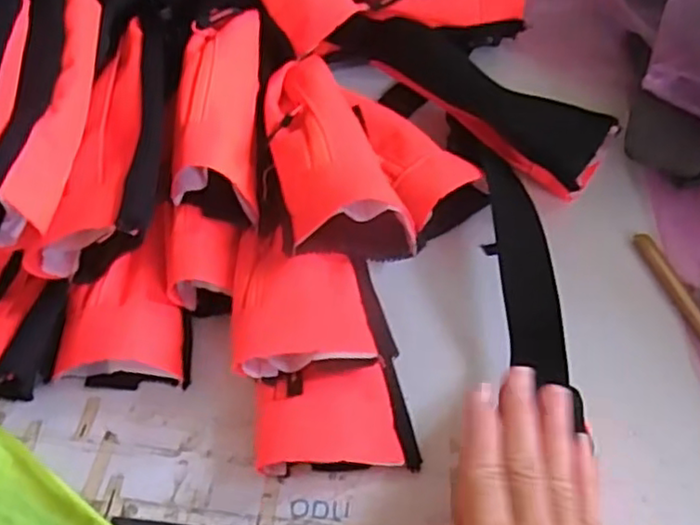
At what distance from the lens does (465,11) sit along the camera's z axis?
0.638 meters

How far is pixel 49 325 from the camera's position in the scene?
1.555 ft

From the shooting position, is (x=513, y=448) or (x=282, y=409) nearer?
(x=513, y=448)

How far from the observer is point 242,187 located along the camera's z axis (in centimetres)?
47.7

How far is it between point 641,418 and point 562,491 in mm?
187

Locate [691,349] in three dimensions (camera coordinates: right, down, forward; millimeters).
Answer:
(249, 63, 488)

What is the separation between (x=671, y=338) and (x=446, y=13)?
35.4cm

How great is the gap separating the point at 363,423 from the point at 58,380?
22.2cm

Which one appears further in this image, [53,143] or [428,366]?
[428,366]

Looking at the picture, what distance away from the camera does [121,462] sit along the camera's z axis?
450mm

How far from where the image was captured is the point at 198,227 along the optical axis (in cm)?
48.9

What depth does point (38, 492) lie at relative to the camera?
43.1 cm

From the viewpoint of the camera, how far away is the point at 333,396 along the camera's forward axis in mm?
437

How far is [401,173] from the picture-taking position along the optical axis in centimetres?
52.9

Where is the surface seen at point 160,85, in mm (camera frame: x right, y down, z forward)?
(-138, -129, 487)

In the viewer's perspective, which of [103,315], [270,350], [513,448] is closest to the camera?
[513,448]

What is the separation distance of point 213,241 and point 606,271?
1.008 ft

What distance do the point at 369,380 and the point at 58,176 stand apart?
24.4 cm

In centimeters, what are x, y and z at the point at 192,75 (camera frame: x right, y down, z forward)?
(-11.6, -13.8, 49.4)

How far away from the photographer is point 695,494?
1.410ft

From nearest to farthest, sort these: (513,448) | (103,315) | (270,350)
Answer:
(513,448)
(270,350)
(103,315)

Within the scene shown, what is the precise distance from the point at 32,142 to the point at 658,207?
1.580 feet

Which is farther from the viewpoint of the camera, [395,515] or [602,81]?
[602,81]
